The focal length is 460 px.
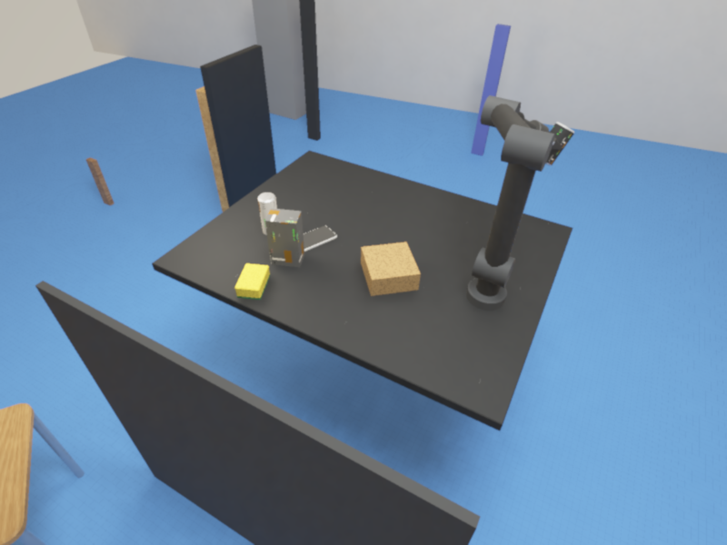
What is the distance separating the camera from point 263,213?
141.0 cm

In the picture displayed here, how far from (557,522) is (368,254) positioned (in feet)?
4.011

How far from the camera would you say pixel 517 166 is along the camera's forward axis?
0.993m

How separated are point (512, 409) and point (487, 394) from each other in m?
1.067

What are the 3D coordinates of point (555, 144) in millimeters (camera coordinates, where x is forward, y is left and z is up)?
(1398, -582, 387)

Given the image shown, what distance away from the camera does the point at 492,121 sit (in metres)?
1.255

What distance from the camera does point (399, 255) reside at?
4.323 feet

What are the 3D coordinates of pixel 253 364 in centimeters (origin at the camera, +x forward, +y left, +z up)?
(214.9, 51.4, -42.9)

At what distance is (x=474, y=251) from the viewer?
1439 mm

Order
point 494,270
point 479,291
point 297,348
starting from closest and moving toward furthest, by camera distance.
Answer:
1. point 494,270
2. point 479,291
3. point 297,348

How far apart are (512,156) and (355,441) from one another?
1.341 m

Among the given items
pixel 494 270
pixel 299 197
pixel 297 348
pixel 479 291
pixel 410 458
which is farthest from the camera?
pixel 297 348

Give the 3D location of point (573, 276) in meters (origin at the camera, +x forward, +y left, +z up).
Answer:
(2.658, -1.211, -0.024)

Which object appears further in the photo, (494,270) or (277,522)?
(277,522)

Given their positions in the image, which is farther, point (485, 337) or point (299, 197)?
point (299, 197)

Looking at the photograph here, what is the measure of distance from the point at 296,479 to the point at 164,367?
0.366 m

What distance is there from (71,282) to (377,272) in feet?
6.792

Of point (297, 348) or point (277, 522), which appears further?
point (297, 348)

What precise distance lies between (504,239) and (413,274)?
0.875 feet

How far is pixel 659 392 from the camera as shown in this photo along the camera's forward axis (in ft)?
6.836

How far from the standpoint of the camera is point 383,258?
130.7 cm

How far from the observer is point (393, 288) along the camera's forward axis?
127.9cm

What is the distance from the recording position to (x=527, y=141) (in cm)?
95.2
